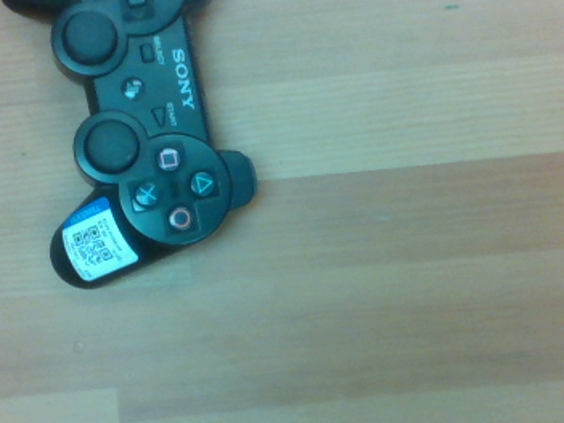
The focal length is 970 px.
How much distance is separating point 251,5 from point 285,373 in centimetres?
16.6

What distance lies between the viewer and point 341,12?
44.0 centimetres

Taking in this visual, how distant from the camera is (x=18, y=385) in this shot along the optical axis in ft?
1.422

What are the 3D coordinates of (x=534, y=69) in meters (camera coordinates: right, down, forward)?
(0.112, -0.063, 0.438)

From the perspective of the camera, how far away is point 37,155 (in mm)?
439

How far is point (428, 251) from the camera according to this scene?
435 mm

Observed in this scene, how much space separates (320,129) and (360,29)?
0.158 feet

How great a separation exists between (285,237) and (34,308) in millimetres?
117

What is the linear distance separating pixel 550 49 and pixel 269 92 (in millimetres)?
126

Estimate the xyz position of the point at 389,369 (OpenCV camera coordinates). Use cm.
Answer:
(4.8, 7.0, 43.3)

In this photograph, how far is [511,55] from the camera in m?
0.439

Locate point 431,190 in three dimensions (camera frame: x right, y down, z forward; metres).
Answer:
(0.067, -0.009, 0.436)

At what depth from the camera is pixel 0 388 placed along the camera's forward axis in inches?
17.07

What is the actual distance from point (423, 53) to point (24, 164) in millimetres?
186

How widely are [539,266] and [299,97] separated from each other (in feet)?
0.427

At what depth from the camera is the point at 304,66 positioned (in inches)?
17.29

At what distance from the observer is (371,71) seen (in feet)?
1.439

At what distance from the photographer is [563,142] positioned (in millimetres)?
437
